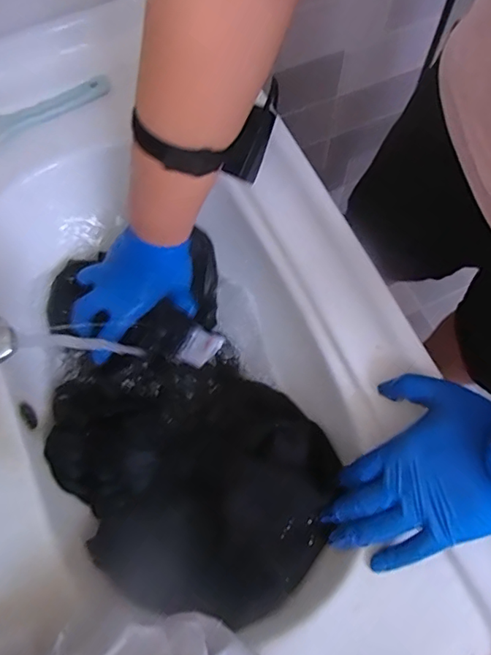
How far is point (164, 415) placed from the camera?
0.56m

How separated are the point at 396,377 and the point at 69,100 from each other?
0.50m

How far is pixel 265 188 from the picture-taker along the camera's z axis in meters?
0.53

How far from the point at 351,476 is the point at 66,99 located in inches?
21.16

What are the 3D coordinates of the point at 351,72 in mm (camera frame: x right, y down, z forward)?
(192, -464, 935)

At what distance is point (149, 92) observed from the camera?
15.46 inches

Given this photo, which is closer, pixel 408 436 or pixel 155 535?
pixel 408 436

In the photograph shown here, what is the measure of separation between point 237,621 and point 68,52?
2.105 ft

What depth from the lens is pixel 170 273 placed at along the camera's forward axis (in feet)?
1.85

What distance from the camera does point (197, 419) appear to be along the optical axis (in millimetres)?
558

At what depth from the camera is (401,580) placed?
1.421 ft

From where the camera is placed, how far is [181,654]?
34.7cm

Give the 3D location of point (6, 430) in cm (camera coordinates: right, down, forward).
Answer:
(-22.6, 9.8, 48.8)

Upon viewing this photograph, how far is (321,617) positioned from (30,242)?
49.9cm

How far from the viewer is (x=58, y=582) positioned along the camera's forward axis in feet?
1.46

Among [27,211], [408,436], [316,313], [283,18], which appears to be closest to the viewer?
[283,18]

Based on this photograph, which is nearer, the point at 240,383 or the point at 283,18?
the point at 283,18

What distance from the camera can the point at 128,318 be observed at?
0.57 meters

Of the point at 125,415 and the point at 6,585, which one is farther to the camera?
the point at 125,415

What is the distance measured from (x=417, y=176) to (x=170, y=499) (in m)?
0.62

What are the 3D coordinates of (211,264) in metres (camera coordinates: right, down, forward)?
(-0.041, -0.076, 0.625)

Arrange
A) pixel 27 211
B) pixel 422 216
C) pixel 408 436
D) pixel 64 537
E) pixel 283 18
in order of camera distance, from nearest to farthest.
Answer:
pixel 283 18
pixel 408 436
pixel 64 537
pixel 27 211
pixel 422 216

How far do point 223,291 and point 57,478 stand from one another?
10.78 inches
